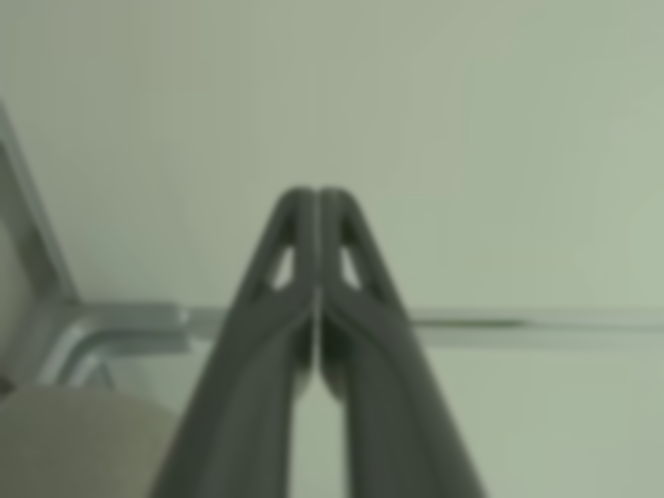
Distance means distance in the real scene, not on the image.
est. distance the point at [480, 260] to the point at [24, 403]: 567 millimetres
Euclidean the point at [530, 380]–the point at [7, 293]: 770 millimetres
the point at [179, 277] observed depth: 893 millimetres
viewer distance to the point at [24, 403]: 685 millimetres
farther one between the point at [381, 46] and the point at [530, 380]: the point at [530, 380]
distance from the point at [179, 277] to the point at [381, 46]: 441 millimetres
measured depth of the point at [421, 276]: 869 millimetres
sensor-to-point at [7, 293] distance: 873 millimetres
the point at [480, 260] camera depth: 843 millimetres
